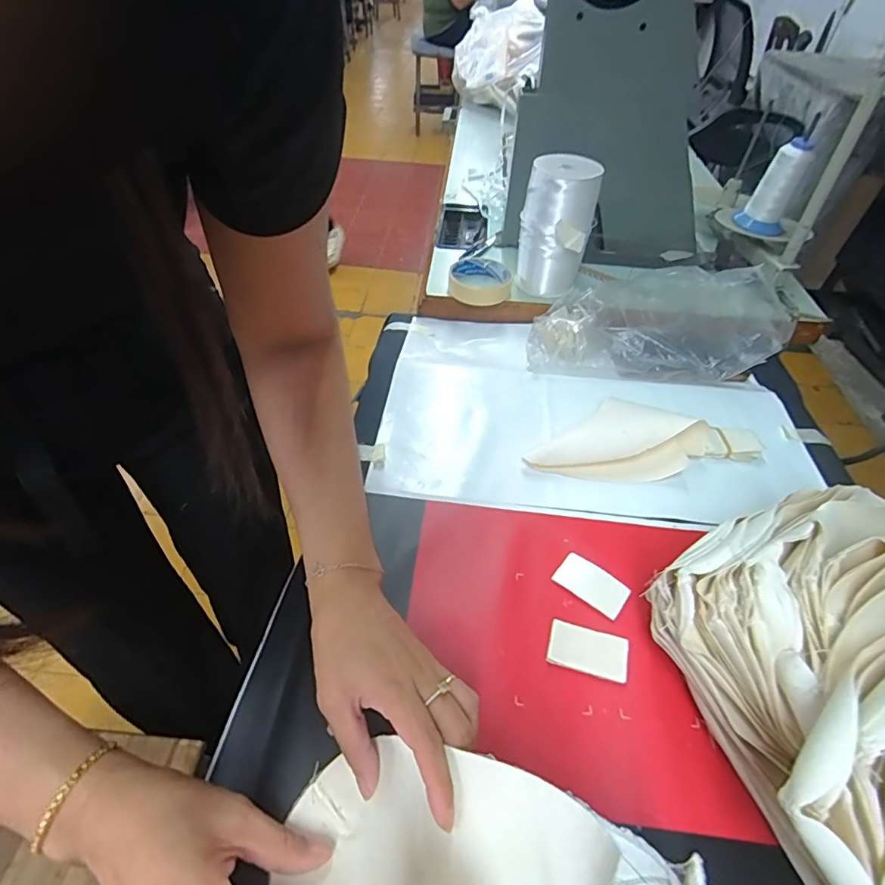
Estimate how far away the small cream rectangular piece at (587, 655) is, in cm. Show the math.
Edges: (548, 641), (627, 663)
Actual size ≈ 6.1 cm
Size in pixels = √((627 - 548)² + (663 - 641)²) = 82 px
Focal length ≈ 500 px
Distance from the camera = focal length × actual size / size in pixels = 500 × 6.1 / 82 = 37.2 cm
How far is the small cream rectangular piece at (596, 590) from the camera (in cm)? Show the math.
Edges: (560, 564), (624, 606)
Actual size ≈ 6.3 cm
Size in pixels = √((624 - 560)² + (606 - 564)²) = 77 px
Distance from the camera = focal length × actual size / size in pixels = 500 × 6.3 / 77 = 40.9 cm
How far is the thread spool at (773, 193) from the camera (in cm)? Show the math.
Edges: (810, 142), (747, 233)
Actual size ≈ 15.2 cm
Size in pixels = √((810 - 747)² + (233 - 142)²) = 111 px
Distance from the camera = focal length × actual size / size in pixels = 500 × 15.2 / 111 = 68.5 cm
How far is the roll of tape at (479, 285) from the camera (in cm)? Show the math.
Edges: (448, 282), (512, 282)
Actual size ≈ 8.9 cm
Size in pixels = 512 - 448 = 64 px
Distance from the camera = focal length × actual size / size in pixels = 500 × 8.9 / 64 = 69.5 cm
